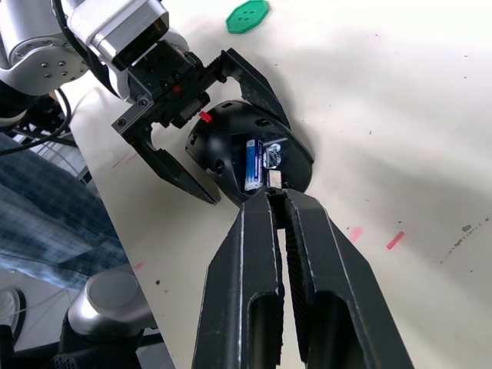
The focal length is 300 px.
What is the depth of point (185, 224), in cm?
21.8
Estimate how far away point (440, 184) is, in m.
0.151
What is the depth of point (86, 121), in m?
0.369
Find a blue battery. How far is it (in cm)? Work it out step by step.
Pixel: (254, 182)
Opposite edges: (254, 139), (254, 189)
Span in pixels = 189 - 139 = 50 px
True span ≈ 3.3 cm
Depth = focal length · true span / span in pixels = 300 · 3.3 / 50 = 19.8 cm
